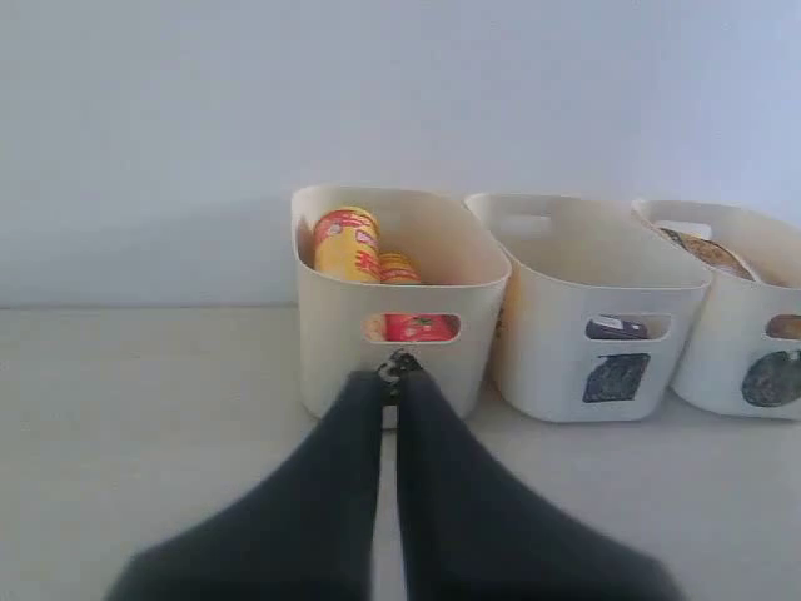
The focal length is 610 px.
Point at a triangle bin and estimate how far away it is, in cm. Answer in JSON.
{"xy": [398, 294], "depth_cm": 46.0}
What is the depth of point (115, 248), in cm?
65.8
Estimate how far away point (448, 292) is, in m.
0.467
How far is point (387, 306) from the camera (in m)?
0.465
